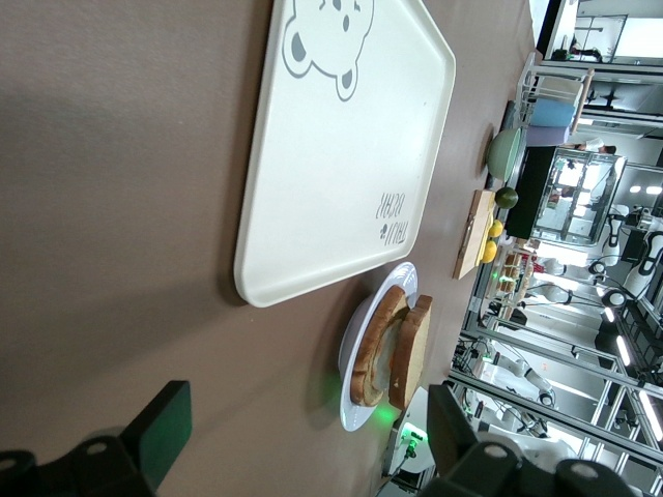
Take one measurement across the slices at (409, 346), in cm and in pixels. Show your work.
Actual span ≈ 14.2 cm
Endpoints: (399, 409), (417, 299)
Apparent span = √((417 − 399)² + (409 − 299)²) = 111 px
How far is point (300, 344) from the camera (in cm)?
37.3
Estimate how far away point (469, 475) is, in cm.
9.7
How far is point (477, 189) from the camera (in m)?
1.00
